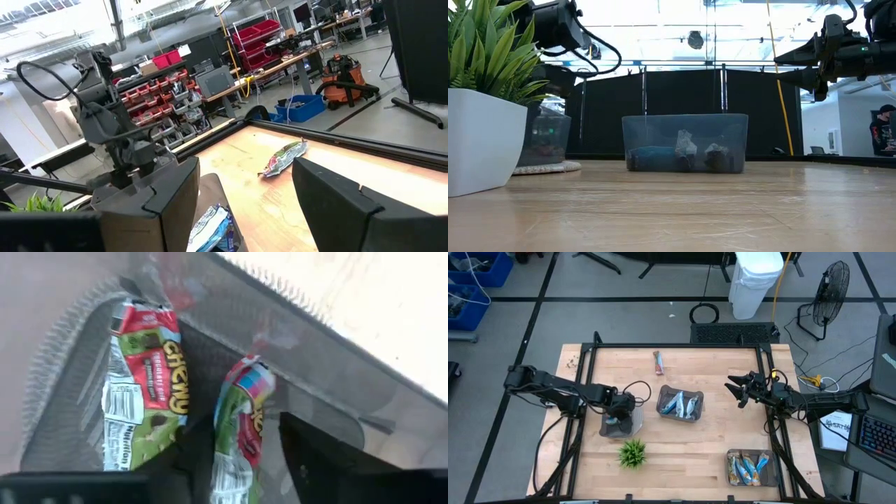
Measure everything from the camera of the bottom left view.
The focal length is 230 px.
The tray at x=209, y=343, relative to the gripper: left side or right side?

My answer: left.

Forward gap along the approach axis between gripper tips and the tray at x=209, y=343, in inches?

0.8 inches forward.

